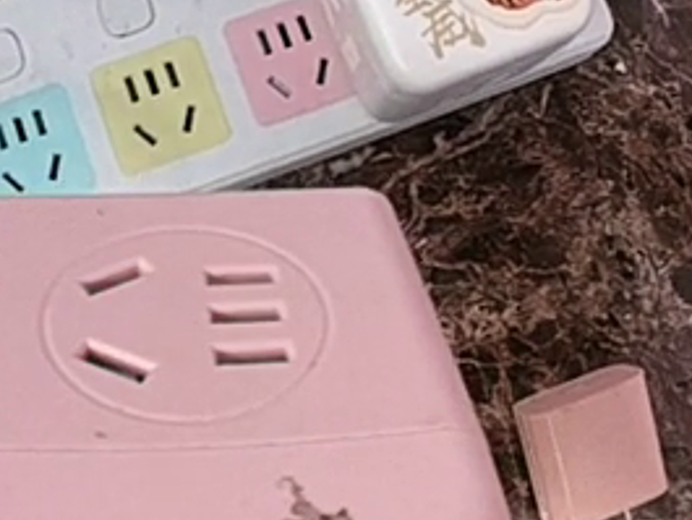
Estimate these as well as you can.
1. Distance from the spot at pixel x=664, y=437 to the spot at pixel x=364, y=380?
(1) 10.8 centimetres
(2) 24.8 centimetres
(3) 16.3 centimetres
2
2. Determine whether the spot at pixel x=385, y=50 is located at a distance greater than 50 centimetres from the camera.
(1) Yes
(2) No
2
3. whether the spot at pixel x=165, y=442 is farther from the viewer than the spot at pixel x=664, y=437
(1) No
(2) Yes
1
